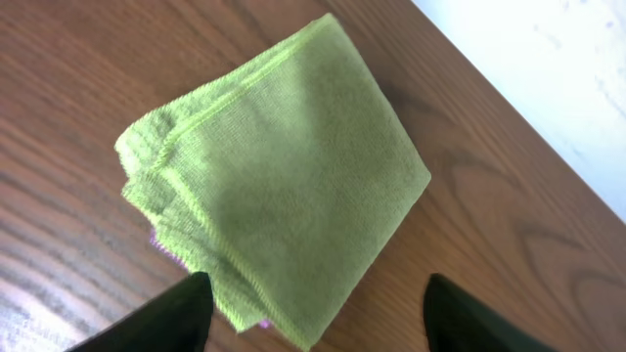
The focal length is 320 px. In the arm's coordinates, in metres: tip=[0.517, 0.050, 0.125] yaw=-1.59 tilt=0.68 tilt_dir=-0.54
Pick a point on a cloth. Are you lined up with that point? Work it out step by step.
Cloth: at (279, 176)
Going straight down, the gripper lands at: (261, 258)
Gap right in the picture: about 0.008 m
Gap up in the picture: about 0.042 m
Picture right, in the arm's axes = (cos(yaw), sin(yaw)) = (cos(-1.59), sin(-1.59)) = (-0.019, -1.000)
Picture up, in the arm's axes = (-sin(yaw), cos(yaw)) = (1.000, -0.019)
Move = gap right * picture right + gap up * picture up = 0.008 * (-0.019, -1.000) + 0.042 * (1.000, -0.019) = (0.042, -0.009) m
Target = tip + move = (0.517, 0.050) + (0.042, -0.009) = (0.559, 0.041) m
Length of the move = sqrt(0.042^2 + (-0.009)^2) = 0.043 m
Lined up (within 0.02 m)? 0.043 >= 0.02, so no
